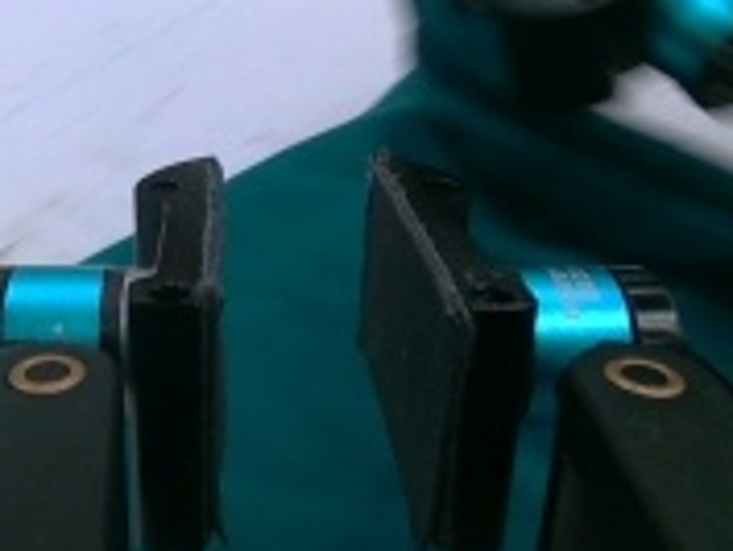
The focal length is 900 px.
Between the spot at <167, 43> and the spot at <631, 420>, the one that comes first in depth is the spot at <631, 420>.
The difference in camera distance, the spot at <325, 118> minus the spot at <204, 366>, is seventeen centimetres.
Seen from the camera, of the spot at <47, 478> and the spot at <399, 221> the further one is the spot at <399, 221>.
Along the camera's viewing axis, the spot at <536, 374> is eight centimetres out.
